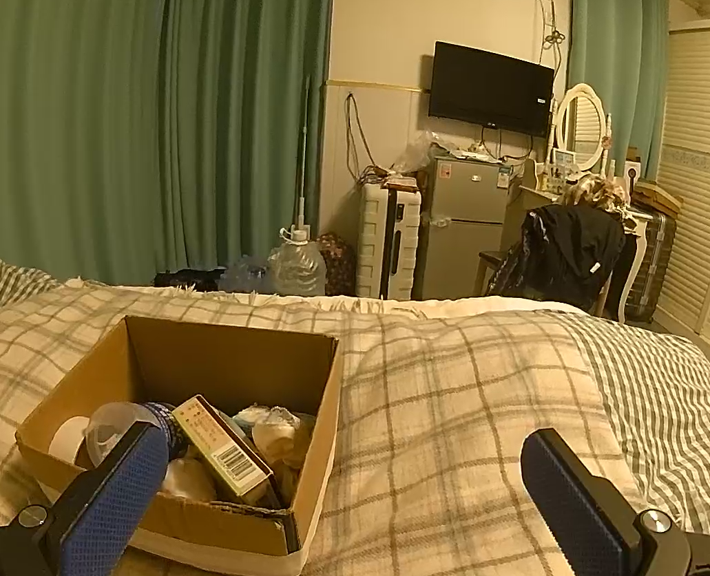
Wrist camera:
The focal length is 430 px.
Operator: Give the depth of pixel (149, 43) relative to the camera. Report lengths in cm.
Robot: around 177.9 cm
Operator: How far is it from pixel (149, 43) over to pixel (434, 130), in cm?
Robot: around 163.8 cm
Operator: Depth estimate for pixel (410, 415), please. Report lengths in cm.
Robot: around 38.5 cm
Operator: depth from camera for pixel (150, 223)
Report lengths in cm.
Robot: around 215.3 cm
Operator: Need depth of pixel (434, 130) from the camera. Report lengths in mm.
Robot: around 2236 mm
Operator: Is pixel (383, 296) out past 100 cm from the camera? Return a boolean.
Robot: true
